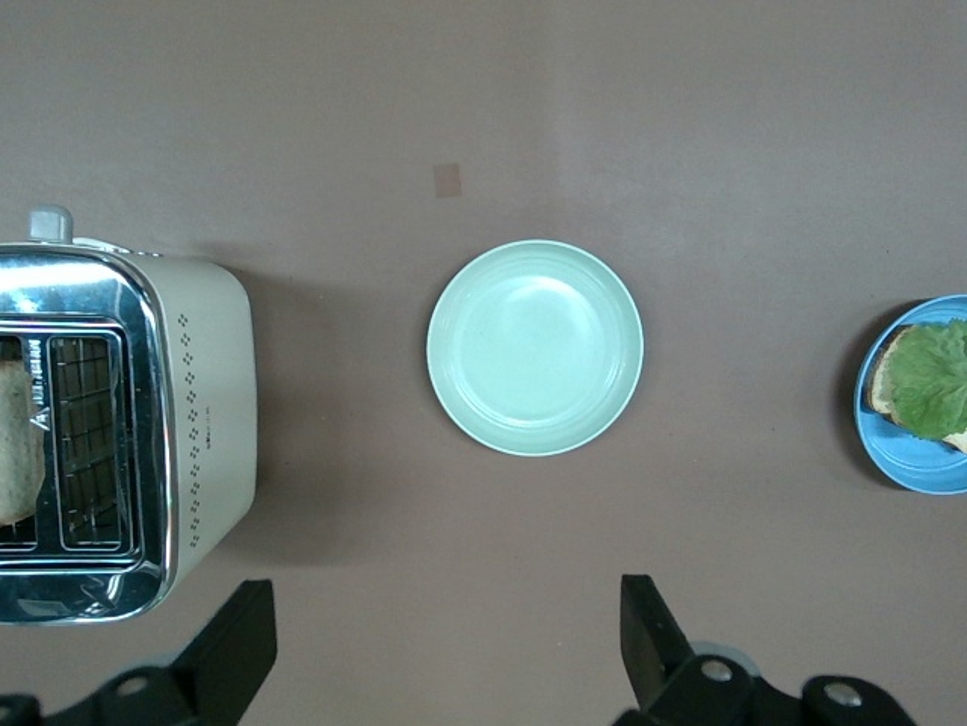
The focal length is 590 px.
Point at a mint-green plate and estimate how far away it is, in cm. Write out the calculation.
Position in the image: (535, 341)
Endpoints: (535, 241), (535, 456)
Apparent size = 456 - 241 = 215 px
True size ≈ 19.9 cm
Depth = focal length × true size / apparent size = 590 × 19.9 / 215 = 54.6 cm
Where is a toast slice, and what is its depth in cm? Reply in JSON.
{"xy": [878, 389], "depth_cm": 56.2}
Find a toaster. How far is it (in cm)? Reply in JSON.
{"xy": [129, 356], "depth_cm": 36.2}
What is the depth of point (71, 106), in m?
0.509
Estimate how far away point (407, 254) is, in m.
0.541
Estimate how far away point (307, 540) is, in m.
0.573
